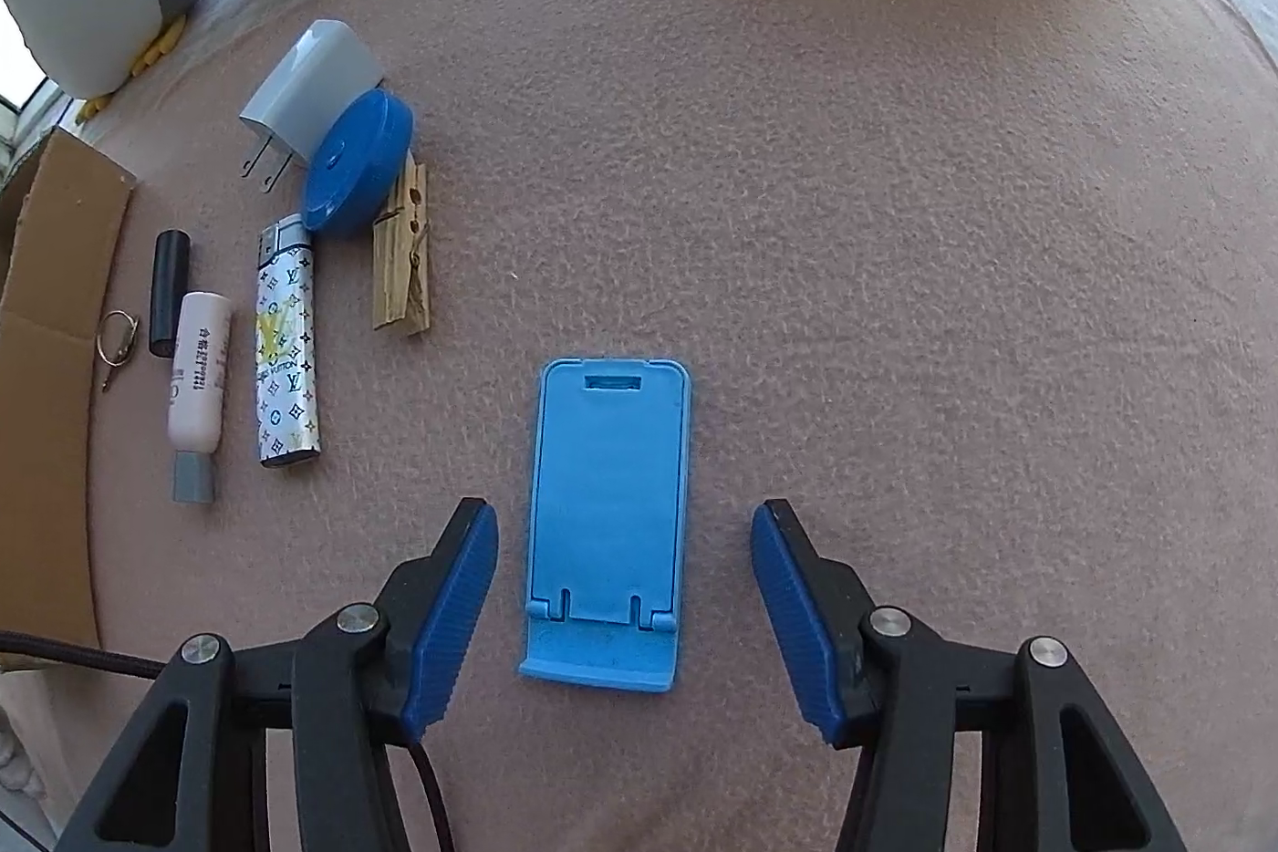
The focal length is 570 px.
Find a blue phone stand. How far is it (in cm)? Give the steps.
Position in the image: (611, 443)
Opposite edges: (526, 519), (684, 527)
Size in the image = sqrt((684 - 526)^2 + (527 - 519)^2) = 158 px
Real size: about 3.7 cm
Depth = focal length * real size / size in the image = 570 * 3.7 / 158 = 13.3 cm
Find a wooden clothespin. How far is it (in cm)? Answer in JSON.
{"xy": [406, 252], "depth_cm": 14.5}
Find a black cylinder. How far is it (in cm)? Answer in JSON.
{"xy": [171, 288], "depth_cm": 16.6}
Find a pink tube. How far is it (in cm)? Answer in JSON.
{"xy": [198, 370], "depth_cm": 14.8}
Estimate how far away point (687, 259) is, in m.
0.142
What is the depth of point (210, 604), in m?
0.144
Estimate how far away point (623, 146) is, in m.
0.154
